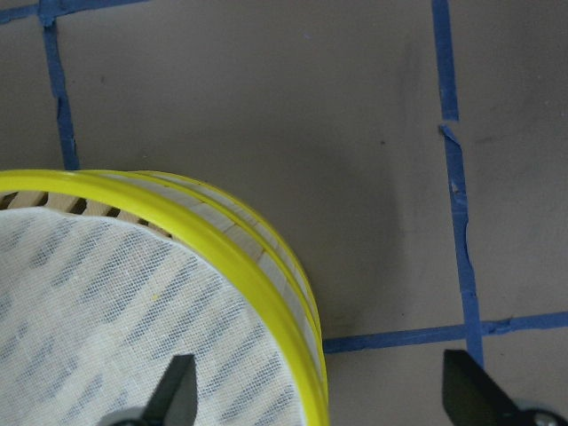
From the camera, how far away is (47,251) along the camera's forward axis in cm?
18.2

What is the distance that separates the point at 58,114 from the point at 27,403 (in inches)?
6.75

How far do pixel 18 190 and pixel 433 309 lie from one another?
23.5 centimetres

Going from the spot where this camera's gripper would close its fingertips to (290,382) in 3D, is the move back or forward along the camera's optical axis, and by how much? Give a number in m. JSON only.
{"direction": "forward", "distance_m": 0.023}

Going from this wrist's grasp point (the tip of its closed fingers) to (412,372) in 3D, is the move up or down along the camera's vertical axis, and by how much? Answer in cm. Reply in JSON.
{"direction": "down", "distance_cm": 4.7}

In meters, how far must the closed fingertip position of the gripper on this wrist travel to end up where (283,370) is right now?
0.028

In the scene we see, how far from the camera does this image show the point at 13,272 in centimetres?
18.4

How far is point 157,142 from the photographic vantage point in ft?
0.865

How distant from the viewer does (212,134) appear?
0.261m

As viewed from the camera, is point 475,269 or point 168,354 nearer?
point 168,354

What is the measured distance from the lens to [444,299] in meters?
0.265

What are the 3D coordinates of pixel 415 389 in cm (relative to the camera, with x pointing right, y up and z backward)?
(8.5, -11.6, -27.1)

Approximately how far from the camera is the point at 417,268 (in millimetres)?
264

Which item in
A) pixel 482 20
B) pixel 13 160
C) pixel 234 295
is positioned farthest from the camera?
pixel 13 160

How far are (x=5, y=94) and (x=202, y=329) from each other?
210 millimetres

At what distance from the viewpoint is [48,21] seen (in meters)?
0.260

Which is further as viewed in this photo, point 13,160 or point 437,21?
point 13,160

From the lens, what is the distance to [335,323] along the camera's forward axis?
26.9 cm

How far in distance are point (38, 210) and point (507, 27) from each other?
273 millimetres

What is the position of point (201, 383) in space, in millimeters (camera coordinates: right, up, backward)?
(-38, -77, -185)

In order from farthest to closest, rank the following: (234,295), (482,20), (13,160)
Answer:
(13,160) → (482,20) → (234,295)

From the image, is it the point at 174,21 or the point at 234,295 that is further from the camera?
the point at 174,21

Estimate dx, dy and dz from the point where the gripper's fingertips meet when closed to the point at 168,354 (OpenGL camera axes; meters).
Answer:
(-0.064, -0.006, -0.024)

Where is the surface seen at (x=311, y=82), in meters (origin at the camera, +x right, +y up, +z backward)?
(0.016, 0.081, -0.256)

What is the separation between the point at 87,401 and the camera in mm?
188

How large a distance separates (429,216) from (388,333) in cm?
8.0

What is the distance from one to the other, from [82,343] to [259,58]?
18.6 centimetres
